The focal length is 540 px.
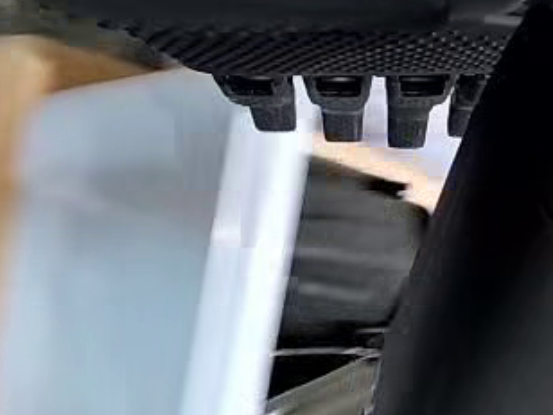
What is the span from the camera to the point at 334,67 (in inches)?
3.88

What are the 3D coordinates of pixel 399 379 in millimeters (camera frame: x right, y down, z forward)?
(16, 23, 72)

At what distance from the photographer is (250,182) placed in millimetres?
243

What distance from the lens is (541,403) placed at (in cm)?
5.7

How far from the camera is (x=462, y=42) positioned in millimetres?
77

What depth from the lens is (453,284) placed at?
0.06 metres

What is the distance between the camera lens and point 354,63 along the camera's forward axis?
95 mm

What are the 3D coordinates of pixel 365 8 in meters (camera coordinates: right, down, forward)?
(0.009, -0.020, 0.054)

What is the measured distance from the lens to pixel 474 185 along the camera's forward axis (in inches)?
2.21

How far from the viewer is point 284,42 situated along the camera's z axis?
0.290ft

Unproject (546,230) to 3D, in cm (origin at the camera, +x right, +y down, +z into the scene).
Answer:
(2.6, 0.2, 5.0)

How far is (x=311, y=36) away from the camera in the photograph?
3.38 inches
